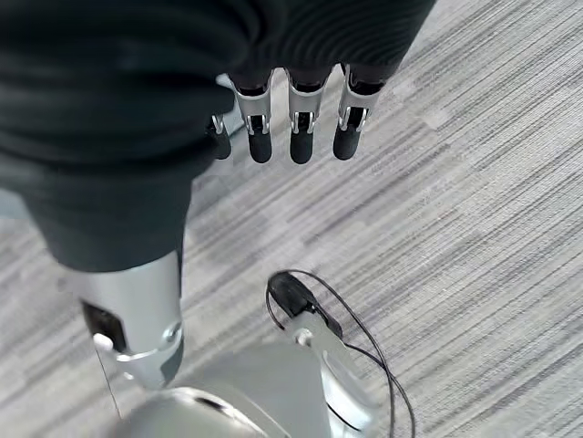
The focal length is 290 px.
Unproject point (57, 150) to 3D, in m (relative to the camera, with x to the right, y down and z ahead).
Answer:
(-0.035, -0.013, 0.045)

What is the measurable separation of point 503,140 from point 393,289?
0.366m

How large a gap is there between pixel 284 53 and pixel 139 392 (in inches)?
27.01

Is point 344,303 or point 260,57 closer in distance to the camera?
point 260,57

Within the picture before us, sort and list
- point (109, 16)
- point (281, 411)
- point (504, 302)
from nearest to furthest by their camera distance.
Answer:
1. point (109, 16)
2. point (281, 411)
3. point (504, 302)

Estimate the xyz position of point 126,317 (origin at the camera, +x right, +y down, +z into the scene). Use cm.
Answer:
(-4.2, 2.3, 7.9)

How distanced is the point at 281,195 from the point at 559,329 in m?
0.568

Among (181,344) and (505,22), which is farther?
(505,22)

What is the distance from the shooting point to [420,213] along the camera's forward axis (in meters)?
0.569

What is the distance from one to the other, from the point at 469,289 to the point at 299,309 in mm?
322

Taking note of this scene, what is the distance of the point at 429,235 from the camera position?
560 mm

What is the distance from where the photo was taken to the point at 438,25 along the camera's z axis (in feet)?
2.138

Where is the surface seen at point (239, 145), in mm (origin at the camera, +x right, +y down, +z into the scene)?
(-91, -204, 675)

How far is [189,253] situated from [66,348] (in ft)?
1.130

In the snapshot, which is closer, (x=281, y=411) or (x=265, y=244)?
(x=281, y=411)

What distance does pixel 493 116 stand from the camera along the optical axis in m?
0.578

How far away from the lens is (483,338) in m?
0.521

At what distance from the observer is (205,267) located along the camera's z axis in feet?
2.014

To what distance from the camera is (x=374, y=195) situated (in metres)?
0.588

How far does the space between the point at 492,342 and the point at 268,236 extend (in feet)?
1.513

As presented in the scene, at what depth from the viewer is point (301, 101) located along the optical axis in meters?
0.143

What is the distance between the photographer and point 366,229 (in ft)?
1.895

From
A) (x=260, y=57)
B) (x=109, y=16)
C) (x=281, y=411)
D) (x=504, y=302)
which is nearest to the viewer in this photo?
(x=109, y=16)
